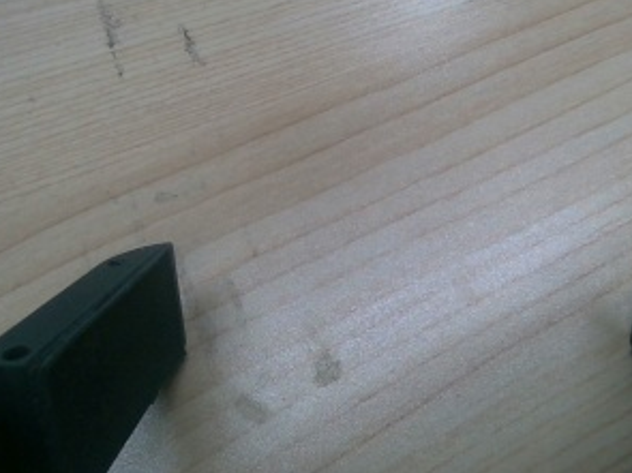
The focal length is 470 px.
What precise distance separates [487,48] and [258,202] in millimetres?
81

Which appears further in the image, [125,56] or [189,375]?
[125,56]

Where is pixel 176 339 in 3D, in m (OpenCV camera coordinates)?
(-0.027, 0.020, 0.094)

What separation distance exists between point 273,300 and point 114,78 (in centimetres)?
8.1

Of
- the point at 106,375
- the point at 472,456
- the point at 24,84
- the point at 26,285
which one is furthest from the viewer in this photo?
the point at 24,84

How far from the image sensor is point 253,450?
0.096 meters

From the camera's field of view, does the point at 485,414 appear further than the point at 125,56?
No

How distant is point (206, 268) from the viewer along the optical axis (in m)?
0.112

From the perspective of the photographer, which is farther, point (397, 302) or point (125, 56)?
point (125, 56)

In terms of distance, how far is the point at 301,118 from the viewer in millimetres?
126

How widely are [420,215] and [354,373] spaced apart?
1.60 inches

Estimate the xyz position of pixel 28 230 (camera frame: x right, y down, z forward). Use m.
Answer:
(-0.069, -0.002, 0.118)

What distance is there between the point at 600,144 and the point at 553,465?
81 mm

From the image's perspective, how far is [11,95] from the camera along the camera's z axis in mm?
135

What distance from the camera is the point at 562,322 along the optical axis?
3.97 inches

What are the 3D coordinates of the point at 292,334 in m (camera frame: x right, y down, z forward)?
(-0.005, 0.022, 0.105)

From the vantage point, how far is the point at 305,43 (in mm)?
137

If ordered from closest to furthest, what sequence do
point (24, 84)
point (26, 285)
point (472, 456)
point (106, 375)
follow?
point (106, 375) < point (472, 456) < point (26, 285) < point (24, 84)

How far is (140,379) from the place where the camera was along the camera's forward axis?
75 mm

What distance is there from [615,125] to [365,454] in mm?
106

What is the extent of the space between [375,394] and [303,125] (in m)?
0.071

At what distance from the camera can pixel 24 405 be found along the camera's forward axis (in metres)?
0.056

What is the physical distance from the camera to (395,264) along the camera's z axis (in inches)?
4.25
